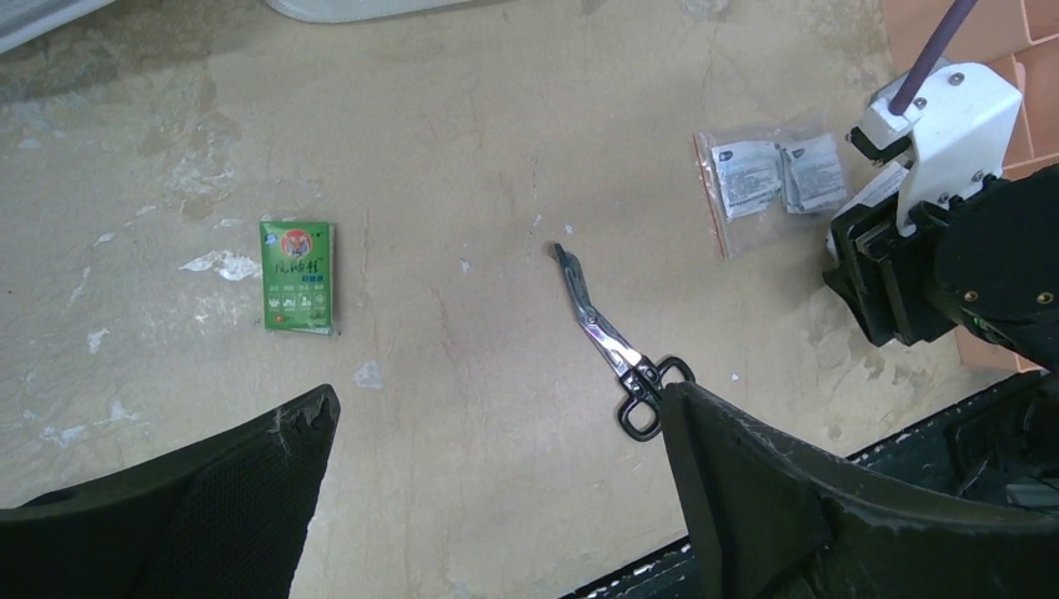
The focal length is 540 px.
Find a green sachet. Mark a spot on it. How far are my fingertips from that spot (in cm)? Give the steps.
Where the fingertips would meet: at (509, 395), depth ≈ 14.8 cm
Green sachet: at (296, 242), depth ≈ 27.8 cm
Forward = object depth − fingertip depth = 27.8 − 14.8 = 13.0 cm
Right of the fingertips ≈ -11.7 cm
Down from the fingertips ≈ -5.7 cm
Total distance = √(forward² + right² + down²) = √(13.0² + (-11.7)² + (-5.7)²) = 18.4 cm
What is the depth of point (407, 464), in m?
0.318
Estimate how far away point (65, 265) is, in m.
0.263
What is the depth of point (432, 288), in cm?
31.9
